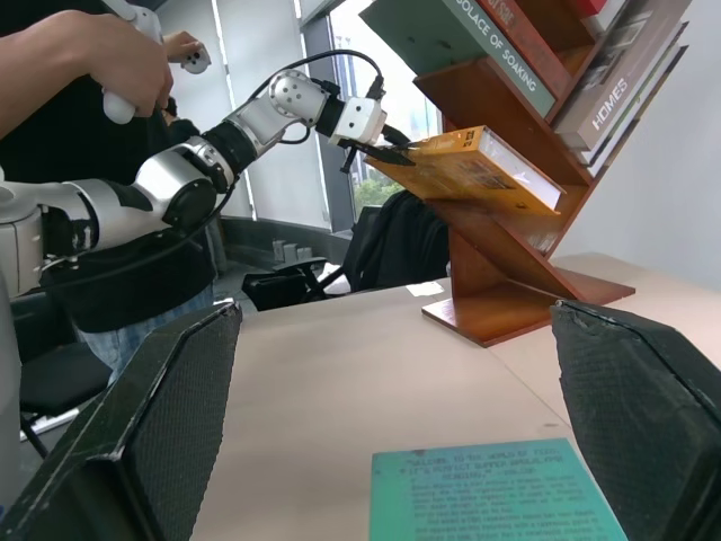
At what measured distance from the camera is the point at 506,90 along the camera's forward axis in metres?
0.52

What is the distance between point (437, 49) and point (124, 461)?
57.4 centimetres

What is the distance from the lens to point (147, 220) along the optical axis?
42.9cm

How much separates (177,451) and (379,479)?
30.9cm

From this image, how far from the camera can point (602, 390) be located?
7.9cm

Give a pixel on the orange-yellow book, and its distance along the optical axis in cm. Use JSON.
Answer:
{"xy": [473, 163], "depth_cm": 45.1}

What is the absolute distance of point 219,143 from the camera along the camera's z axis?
0.50 metres

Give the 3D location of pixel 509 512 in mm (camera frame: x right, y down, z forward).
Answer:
(104, 162, 294)

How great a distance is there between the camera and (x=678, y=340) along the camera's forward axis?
7.0 centimetres

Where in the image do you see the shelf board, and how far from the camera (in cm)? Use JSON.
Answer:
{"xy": [507, 283], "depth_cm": 72.4}

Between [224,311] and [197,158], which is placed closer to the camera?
[224,311]

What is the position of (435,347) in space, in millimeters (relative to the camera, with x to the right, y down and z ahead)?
(103, 98, 574)

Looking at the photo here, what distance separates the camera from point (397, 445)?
41.0 centimetres

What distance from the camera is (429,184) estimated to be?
57.4 centimetres

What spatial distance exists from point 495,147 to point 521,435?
273 millimetres

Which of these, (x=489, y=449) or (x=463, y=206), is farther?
(x=463, y=206)

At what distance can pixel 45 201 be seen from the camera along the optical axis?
1.139 ft

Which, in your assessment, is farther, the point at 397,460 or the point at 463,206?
the point at 463,206

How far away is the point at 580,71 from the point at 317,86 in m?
0.34
